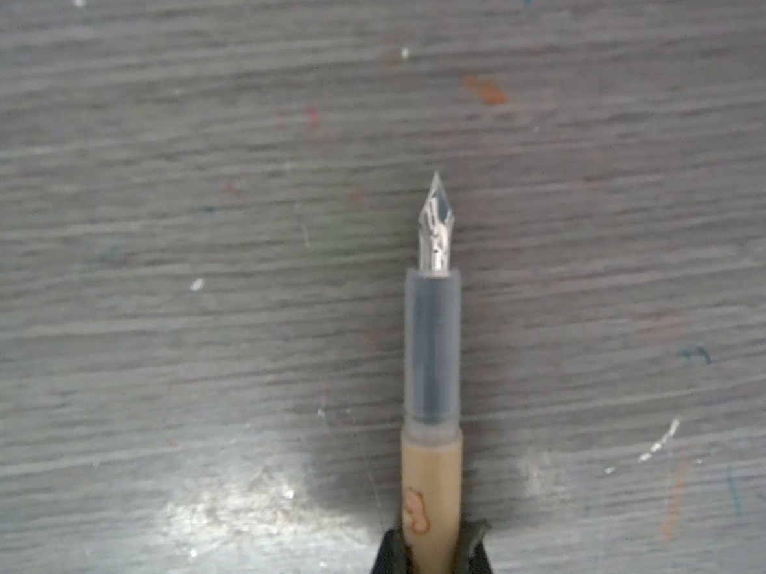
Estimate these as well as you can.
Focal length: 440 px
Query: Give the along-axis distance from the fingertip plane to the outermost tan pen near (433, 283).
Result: ~12 mm
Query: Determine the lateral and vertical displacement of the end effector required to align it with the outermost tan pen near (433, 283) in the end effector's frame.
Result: right: 1 mm / up: 54 mm
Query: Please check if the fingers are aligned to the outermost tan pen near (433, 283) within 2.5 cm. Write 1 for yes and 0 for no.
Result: 0
